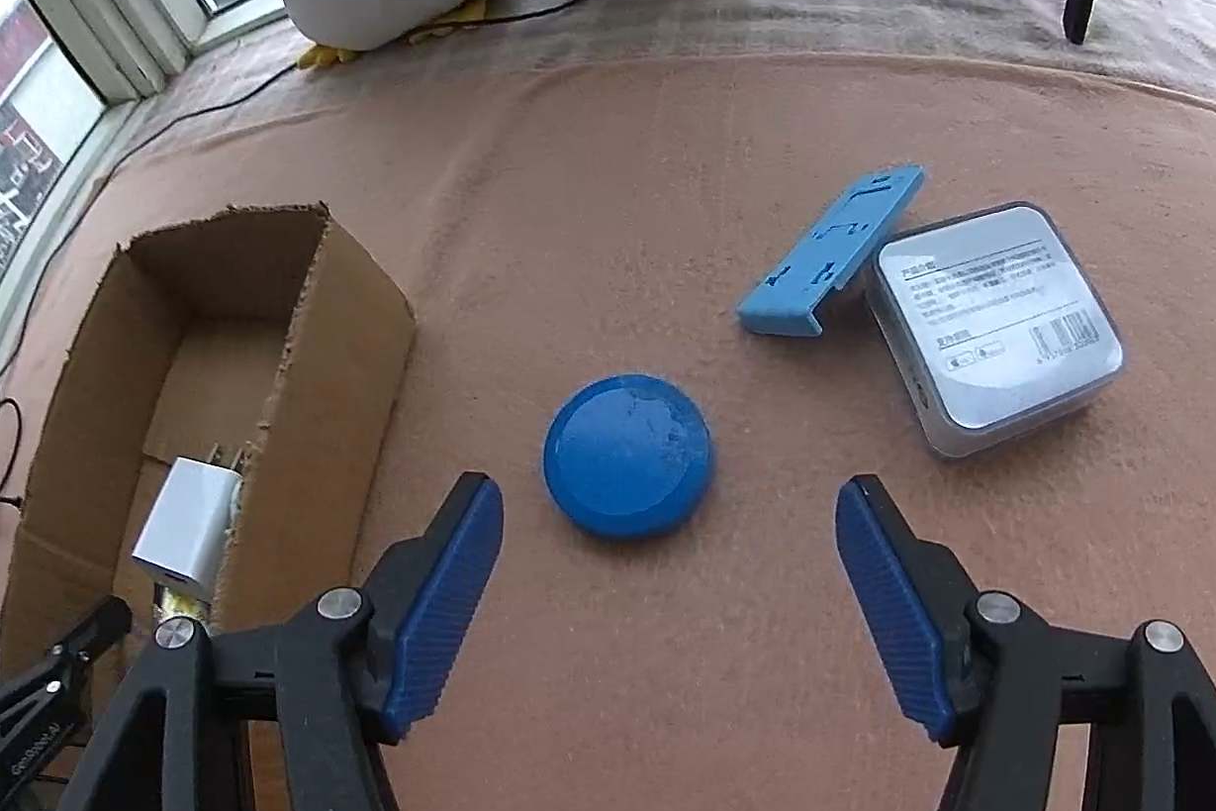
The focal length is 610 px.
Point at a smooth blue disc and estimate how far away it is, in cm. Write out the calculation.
Position in the image: (627, 452)
Edges: (543, 456), (711, 456)
Apparent size = 711 − 543 = 168 px
True size ≈ 5.0 cm
Depth = focal length × true size ÷ apparent size = 610 × 5.0 ÷ 168 = 18.2 cm
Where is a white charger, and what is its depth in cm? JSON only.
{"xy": [177, 551], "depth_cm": 14.9}
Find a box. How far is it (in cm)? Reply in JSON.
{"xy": [996, 327], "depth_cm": 16.2}
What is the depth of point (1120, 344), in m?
0.150
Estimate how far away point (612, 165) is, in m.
0.253
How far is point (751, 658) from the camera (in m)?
0.151
